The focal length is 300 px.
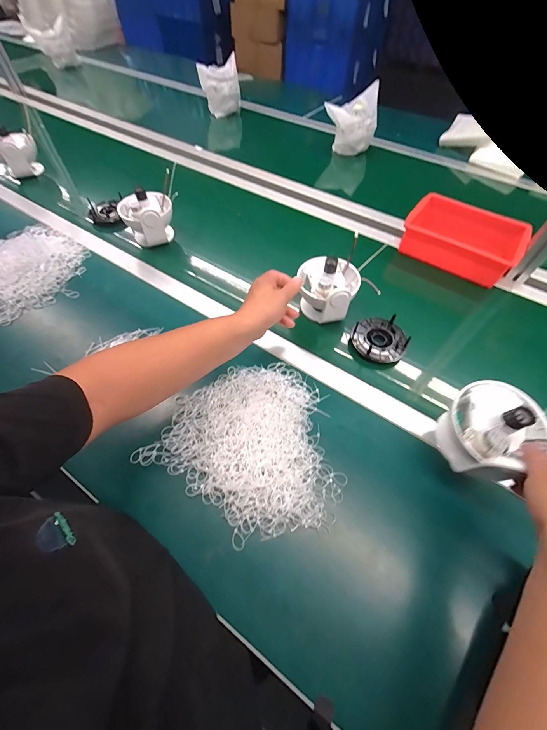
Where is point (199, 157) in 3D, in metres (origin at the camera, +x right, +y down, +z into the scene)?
(-0.239, -0.675, 0.975)

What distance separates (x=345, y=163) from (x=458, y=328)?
2.236ft

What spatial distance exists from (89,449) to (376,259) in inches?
29.23

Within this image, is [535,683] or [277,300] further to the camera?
[277,300]

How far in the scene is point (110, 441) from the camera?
0.47m

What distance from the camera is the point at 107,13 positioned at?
5.053 feet

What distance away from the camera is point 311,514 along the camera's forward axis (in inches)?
15.82

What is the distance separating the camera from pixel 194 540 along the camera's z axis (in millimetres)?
388

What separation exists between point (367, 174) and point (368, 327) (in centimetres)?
79.8

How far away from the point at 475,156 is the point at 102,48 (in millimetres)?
2067

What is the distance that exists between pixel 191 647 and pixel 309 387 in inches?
13.79

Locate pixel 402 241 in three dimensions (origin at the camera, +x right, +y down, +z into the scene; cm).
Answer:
(30.1, -28.7, 70.0)

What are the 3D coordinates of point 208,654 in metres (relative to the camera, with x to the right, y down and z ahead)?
(-0.060, 0.265, 0.275)

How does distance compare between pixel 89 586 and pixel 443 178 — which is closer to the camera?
pixel 89 586

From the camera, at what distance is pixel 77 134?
3.469 feet

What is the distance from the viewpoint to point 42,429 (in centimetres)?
26.8

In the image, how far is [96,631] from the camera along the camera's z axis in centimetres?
20.7

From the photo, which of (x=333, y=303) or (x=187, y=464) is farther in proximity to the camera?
(x=333, y=303)

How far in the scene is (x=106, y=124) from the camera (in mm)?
1078

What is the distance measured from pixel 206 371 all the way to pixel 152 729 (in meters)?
0.32

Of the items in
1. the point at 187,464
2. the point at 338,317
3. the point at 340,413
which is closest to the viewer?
the point at 187,464

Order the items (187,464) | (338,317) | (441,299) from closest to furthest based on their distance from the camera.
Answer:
(187,464)
(338,317)
(441,299)

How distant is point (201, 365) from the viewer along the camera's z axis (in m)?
0.41
